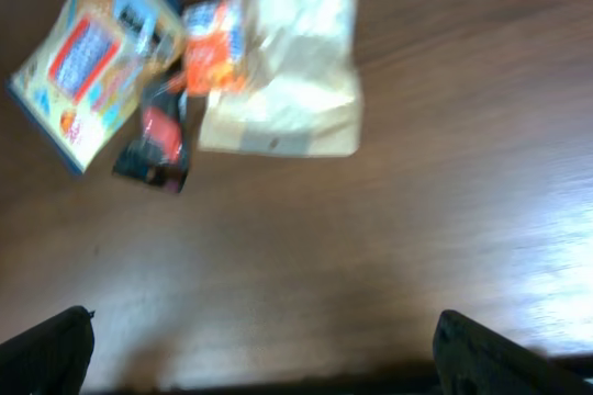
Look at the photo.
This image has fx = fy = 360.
Q: how to center the jaws on the packet near column 115, row 40? left or right, up or down, how much
Reply in plain English.
A: 15.0cm to the left and 6.6cm up, then it's aligned.
Q: Along the gripper's forward direction, how far do the fingertips have left to the packet near column 115, row 40? Reply in plain English.
A: 31.7cm forward.
